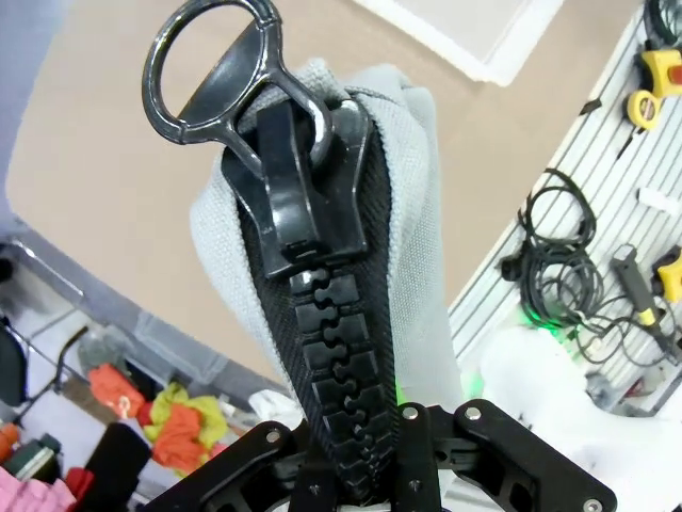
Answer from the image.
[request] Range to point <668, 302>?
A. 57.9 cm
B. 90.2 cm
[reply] A
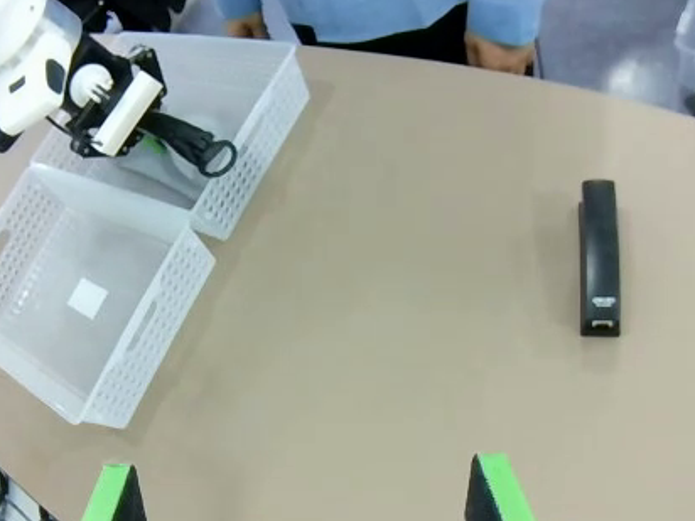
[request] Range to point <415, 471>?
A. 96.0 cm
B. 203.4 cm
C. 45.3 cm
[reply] C
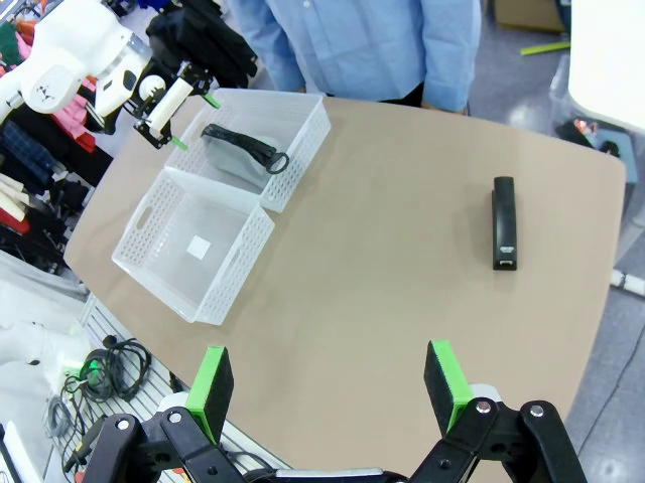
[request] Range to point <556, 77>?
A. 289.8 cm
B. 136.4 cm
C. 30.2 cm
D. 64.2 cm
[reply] B
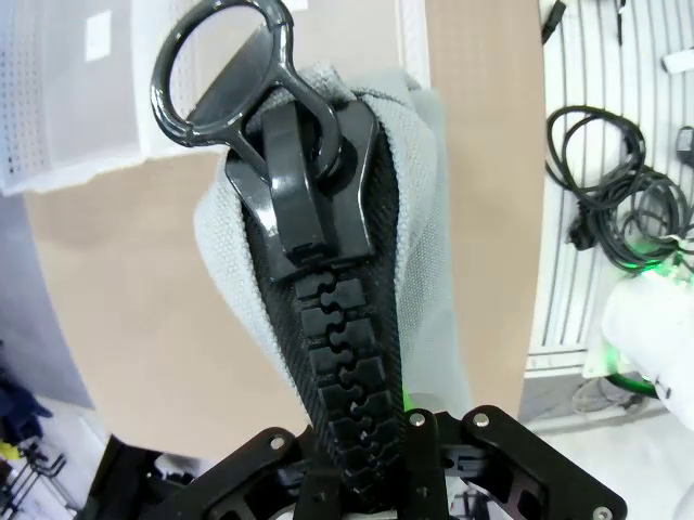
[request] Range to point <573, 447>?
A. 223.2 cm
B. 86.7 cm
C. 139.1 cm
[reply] C
